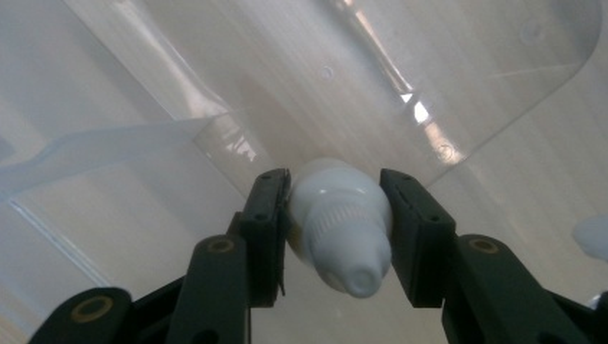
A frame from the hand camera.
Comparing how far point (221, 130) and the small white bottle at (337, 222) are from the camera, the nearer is the small white bottle at (337, 222).
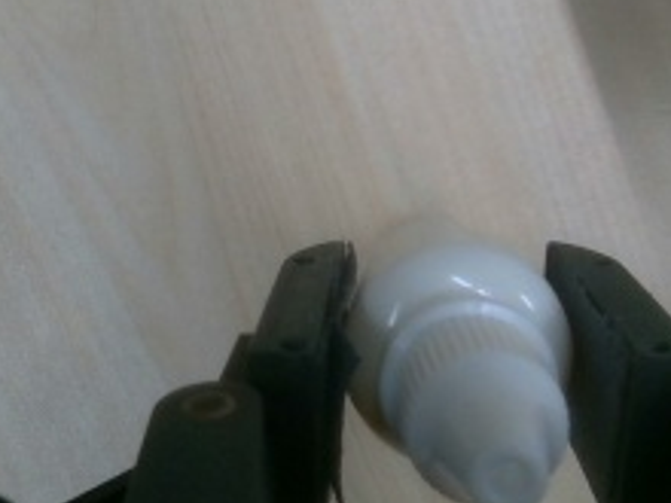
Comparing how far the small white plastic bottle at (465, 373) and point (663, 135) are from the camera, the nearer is the small white plastic bottle at (465, 373).
